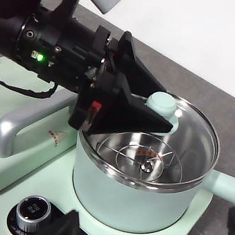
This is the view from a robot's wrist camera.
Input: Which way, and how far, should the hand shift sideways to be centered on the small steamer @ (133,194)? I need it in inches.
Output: Left: 0.7 inches
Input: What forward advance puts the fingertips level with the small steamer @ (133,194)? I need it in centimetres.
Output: ~15.8 centimetres
